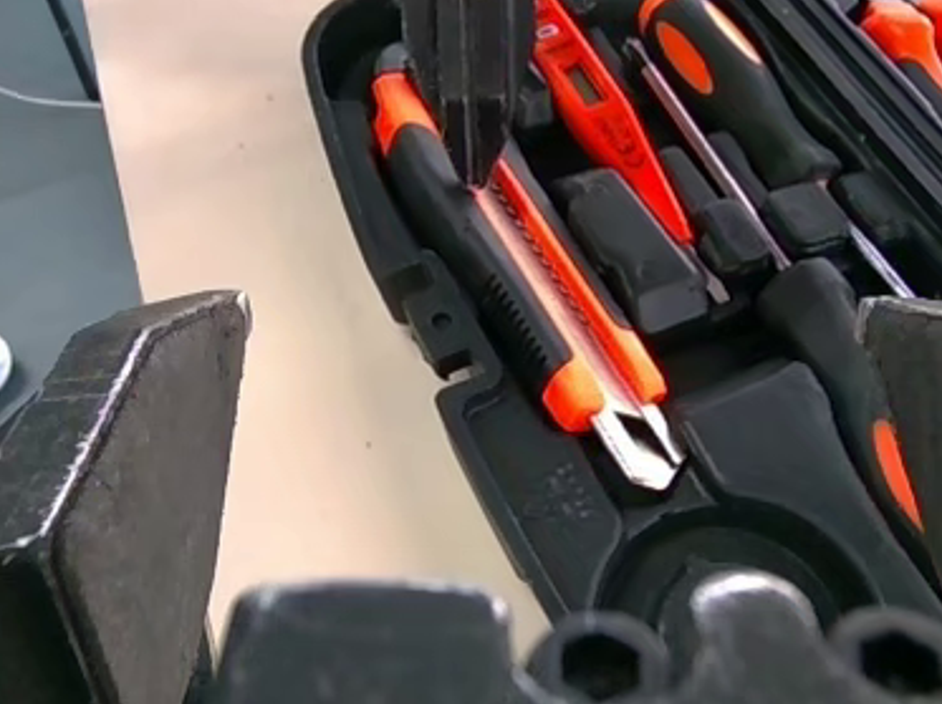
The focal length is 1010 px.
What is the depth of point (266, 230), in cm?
26.3
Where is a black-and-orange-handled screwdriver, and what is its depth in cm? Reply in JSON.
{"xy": [460, 223], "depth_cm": 25.1}
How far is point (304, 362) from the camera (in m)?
0.240
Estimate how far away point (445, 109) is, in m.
0.244
